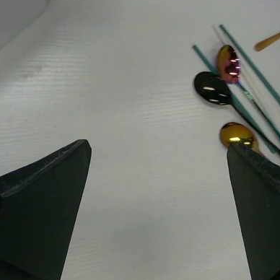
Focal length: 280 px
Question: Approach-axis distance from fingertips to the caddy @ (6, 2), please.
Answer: Roughly 12.0 cm.

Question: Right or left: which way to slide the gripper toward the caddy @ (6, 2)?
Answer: Left.

